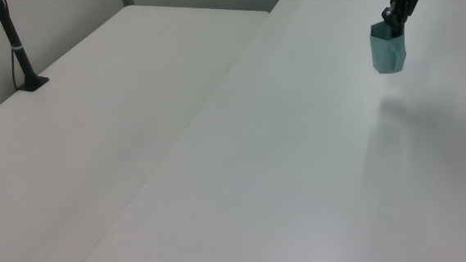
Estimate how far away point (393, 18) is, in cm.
109.6
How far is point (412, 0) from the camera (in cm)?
110.9
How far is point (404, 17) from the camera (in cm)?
114.5
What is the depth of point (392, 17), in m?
1.091
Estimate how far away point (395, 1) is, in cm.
108.3
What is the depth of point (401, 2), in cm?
109.0
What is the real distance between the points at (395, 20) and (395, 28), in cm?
4.4
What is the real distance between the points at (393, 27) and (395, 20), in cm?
5.1
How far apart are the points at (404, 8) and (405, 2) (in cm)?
1.7
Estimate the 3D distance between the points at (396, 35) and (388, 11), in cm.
10.3
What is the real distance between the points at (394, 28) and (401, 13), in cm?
4.8
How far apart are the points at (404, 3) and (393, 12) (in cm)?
3.7
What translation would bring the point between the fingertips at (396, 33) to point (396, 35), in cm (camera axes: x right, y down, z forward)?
-0.3, 0.7, -0.9
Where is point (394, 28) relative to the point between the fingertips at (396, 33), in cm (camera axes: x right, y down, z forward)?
-1.3, -0.7, -2.6
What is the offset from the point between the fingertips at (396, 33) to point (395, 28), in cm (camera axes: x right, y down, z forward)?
-1.1, -0.6, -2.8
